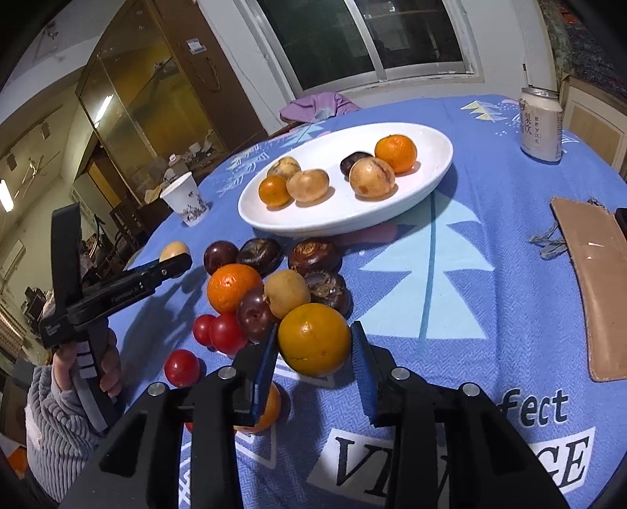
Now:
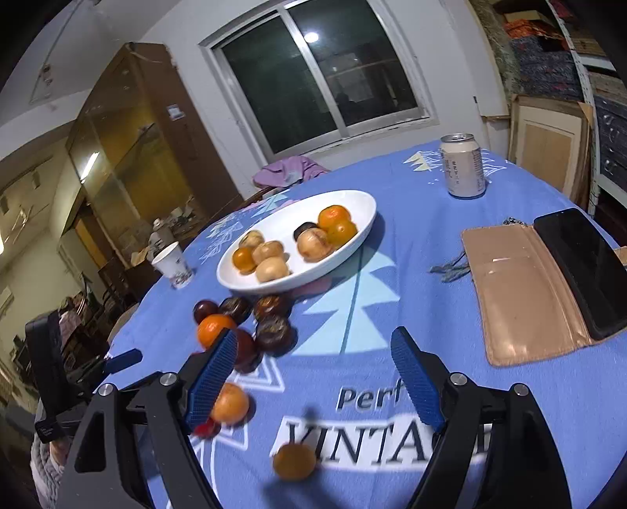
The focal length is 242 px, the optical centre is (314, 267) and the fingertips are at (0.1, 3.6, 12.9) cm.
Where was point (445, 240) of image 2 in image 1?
[534, 203]
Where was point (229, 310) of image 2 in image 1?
[252, 256]
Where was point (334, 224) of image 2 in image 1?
[400, 156]
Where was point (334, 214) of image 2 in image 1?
[399, 144]
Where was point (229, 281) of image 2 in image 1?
[253, 218]
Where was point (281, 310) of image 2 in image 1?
[330, 263]
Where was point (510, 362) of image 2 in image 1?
[606, 377]
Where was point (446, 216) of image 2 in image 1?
[527, 176]
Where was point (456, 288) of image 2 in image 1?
[555, 269]
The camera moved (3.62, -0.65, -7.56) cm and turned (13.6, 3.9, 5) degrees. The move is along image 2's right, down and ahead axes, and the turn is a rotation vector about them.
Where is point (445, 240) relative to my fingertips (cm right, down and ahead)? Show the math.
Same point in image 1: (534, 203)
Lens distortion: too large to triangulate
Estimated depth ≈ 24.8 cm
Right of the camera ≈ 15.0 cm
Down from the camera ≈ -3.1 cm
From the fingertips = (right, down, depth) - fingertips = (15.0, -3.1, 24.8) - (0.1, 3.6, 12.9) = (14.9, -6.7, 11.9) cm
Between the fingers? no
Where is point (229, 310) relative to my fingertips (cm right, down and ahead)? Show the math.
Same point in image 1: (252, 256)
Lens distortion: too large to triangulate
Estimated depth ≈ 28.0 cm
Right of the camera ≈ -10.5 cm
Down from the camera ≈ 5.2 cm
From the fingertips = (right, down, depth) - fingertips = (-10.5, 5.2, 28.0) - (0.1, 3.6, 12.9) = (-10.6, 1.6, 15.1) cm
Between the fingers? no
